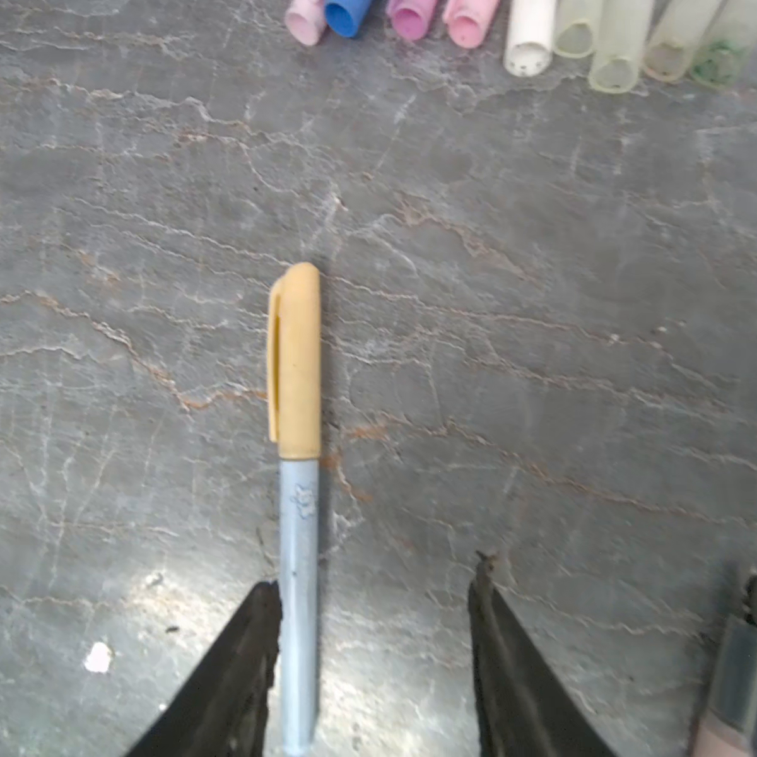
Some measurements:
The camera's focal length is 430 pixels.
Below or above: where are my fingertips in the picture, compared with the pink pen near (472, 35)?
Below
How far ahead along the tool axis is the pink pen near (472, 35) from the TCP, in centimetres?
~12.0 centimeters
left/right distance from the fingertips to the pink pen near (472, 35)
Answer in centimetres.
Right by 3.9 centimeters
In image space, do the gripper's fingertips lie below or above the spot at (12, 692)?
Above
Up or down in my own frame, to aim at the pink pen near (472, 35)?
Up
